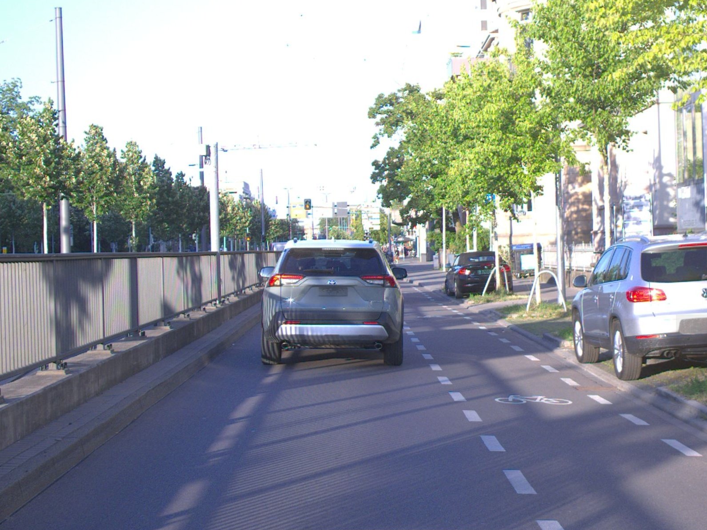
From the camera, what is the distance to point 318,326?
18.7m

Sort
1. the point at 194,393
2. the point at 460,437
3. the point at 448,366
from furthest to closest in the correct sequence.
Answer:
the point at 448,366
the point at 194,393
the point at 460,437

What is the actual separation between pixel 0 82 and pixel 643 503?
32.4 metres

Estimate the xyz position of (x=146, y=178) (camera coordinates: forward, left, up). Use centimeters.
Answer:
(6847, 927, 385)

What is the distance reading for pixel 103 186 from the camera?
59.1m

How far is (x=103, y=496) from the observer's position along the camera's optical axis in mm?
9435

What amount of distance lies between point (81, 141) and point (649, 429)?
123 feet

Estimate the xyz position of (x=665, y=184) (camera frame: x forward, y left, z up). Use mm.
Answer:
(45378, -9334, 2406)

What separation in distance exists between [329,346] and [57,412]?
753 cm

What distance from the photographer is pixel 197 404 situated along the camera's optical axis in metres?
14.9

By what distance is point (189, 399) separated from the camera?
15.4 metres

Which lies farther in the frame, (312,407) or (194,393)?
(194,393)

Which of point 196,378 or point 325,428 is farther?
point 196,378

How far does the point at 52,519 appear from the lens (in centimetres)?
858

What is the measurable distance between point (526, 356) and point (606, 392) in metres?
4.96

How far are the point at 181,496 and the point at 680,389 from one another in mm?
7812

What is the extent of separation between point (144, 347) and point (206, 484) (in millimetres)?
6656

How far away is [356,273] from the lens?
18.8 meters

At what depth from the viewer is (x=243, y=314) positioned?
1139 inches

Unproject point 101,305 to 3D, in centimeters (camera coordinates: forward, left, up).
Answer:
(1461, 241, -39)

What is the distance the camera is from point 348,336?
18640 millimetres

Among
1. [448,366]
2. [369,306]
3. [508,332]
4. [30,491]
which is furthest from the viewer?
[508,332]

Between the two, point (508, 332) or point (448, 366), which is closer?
point (448, 366)
